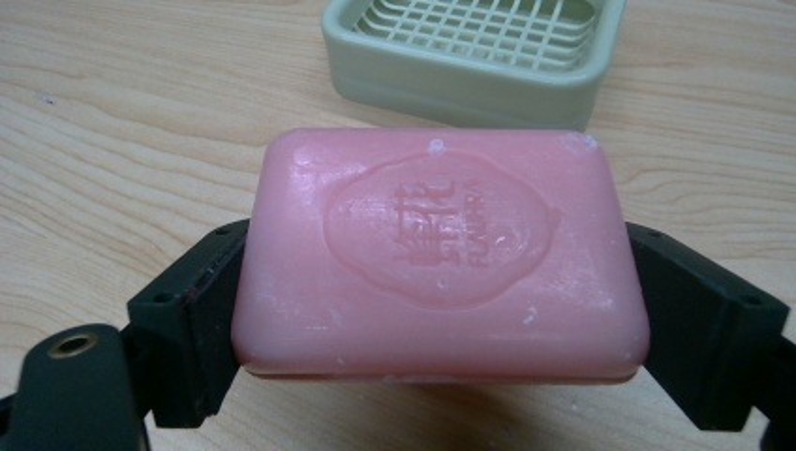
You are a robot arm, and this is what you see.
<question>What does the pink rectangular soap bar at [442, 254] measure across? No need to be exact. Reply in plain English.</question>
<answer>Looks like 50 mm.</answer>
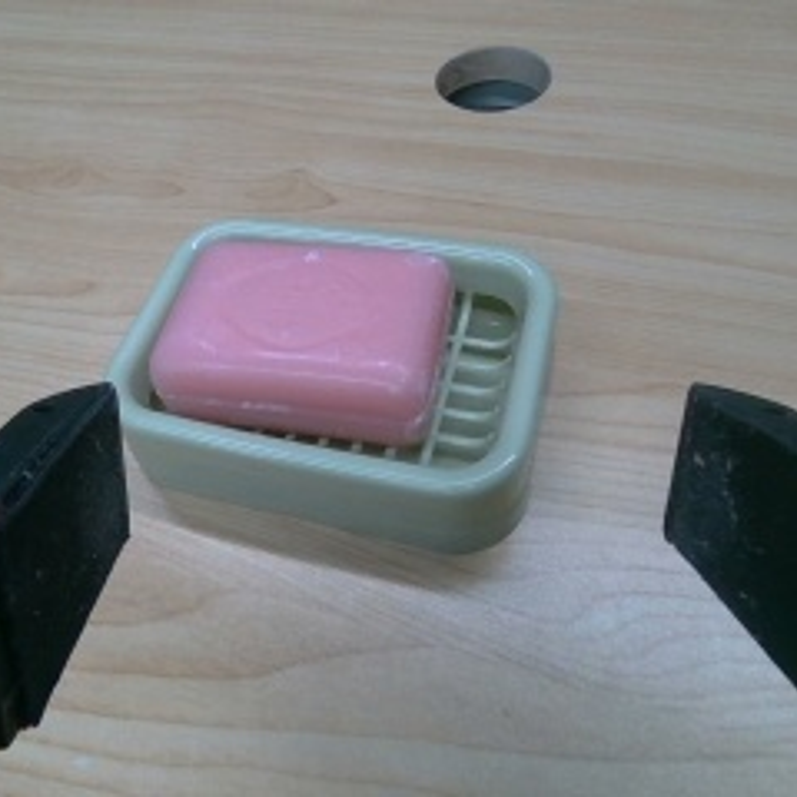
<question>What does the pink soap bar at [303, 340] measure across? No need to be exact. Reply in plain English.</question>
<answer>Looks like 76 mm.</answer>
